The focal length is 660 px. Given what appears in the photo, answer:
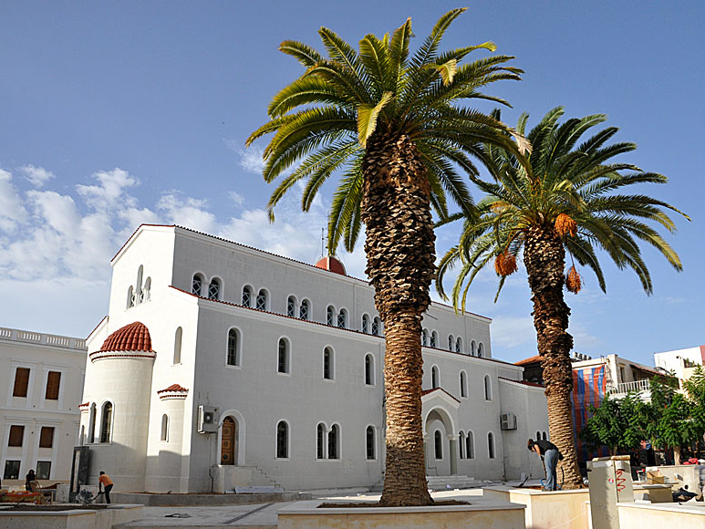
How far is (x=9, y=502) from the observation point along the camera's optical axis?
67.1 feet

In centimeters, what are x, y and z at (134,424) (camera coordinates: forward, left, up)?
(2599, 859, -631)

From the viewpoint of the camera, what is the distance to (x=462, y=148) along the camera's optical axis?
17034 mm

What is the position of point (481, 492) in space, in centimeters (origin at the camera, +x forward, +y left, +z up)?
(2880, -567, -1007)

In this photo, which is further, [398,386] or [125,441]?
[125,441]

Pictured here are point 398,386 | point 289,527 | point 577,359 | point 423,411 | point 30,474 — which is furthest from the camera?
point 577,359

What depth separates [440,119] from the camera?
15.5 m

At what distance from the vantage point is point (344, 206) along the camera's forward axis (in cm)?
1843

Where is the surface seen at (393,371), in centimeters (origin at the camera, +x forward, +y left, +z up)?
(1379, -87, -226)

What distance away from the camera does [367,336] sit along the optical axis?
1266 inches

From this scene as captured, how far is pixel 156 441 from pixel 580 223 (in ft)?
57.5

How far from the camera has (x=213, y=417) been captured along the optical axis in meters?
24.8

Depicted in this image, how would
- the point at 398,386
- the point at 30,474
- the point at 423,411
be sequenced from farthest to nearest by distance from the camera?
the point at 423,411
the point at 30,474
the point at 398,386

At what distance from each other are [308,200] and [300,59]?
14.0 feet

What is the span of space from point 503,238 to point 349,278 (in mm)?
15768

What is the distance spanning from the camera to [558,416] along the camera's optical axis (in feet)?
59.8

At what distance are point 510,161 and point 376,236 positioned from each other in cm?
736

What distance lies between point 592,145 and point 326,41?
9458 millimetres

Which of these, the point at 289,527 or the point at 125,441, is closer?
the point at 289,527

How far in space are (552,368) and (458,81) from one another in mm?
8795

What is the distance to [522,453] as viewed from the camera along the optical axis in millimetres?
38594

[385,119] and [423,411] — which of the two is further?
[423,411]

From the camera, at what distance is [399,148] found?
1486cm
